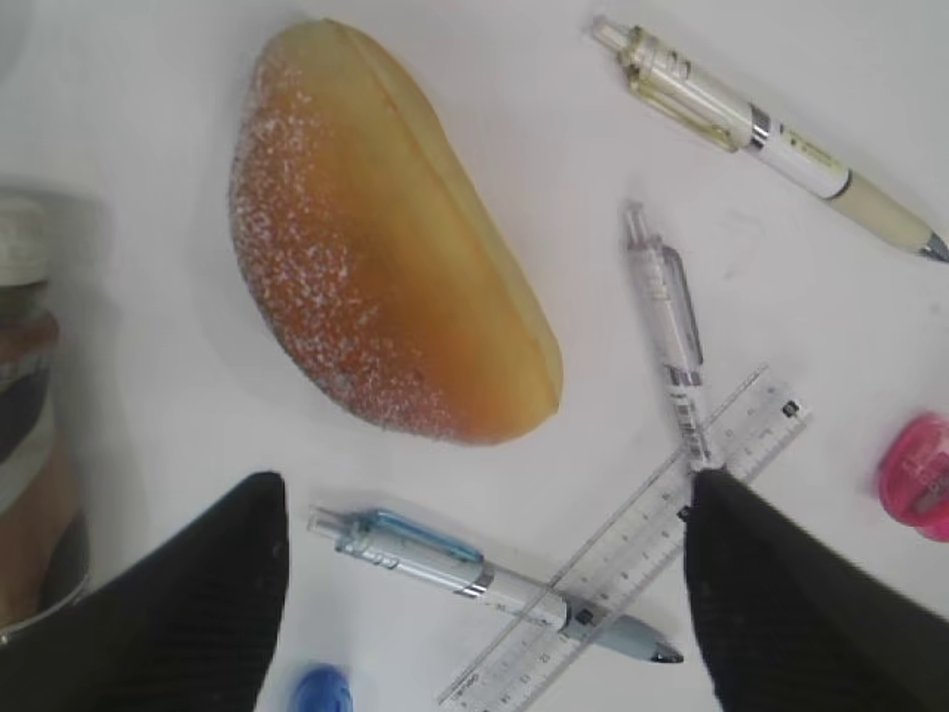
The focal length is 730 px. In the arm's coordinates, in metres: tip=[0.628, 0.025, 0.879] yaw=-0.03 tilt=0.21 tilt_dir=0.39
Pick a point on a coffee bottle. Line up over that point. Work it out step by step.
Coffee bottle: pixel (28, 432)
Where the gripper would land: (443, 405)
Gap right in the image ≈ -0.097 m
Gap up in the image ≈ -0.008 m
Image right, in the arm's axes = (cos(yaw), sin(yaw)) = (cos(-0.03), sin(-0.03)) = (1.000, -0.030)
Image up, in the arm's axes = (-sin(yaw), cos(yaw)) = (0.030, 1.000)
Move = gap right × image right + gap up × image up = -0.097 × (1.000, -0.030) + (-0.008) × (0.030, 1.000) = (-0.097, -0.005) m
Goal = tip + move = (0.628, 0.025) + (-0.097, -0.005) = (0.531, 0.020) m
Distance to move = √((-0.097)² + (-0.005)²) = 0.097 m
Already lined up (within 0.02 m)? 0.097 ≥ 0.02, so no
